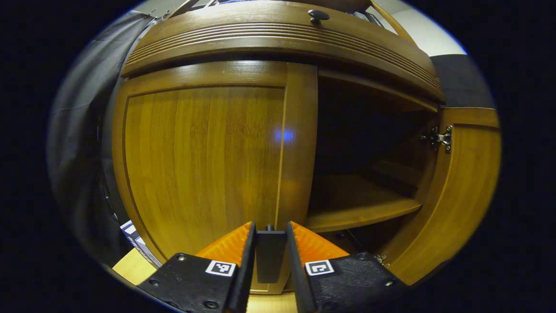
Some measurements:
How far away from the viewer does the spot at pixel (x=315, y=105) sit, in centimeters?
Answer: Roughly 13.4 cm.
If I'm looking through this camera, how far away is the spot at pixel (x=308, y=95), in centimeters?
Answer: Roughly 13.2 cm.
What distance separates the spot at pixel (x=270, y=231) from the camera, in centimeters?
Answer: Roughly 13.1 cm.
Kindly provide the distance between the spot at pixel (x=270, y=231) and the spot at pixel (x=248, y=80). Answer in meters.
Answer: Roughly 0.162 m.
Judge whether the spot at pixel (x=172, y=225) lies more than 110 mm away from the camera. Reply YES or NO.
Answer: YES.
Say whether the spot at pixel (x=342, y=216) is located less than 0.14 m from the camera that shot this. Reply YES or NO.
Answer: NO.
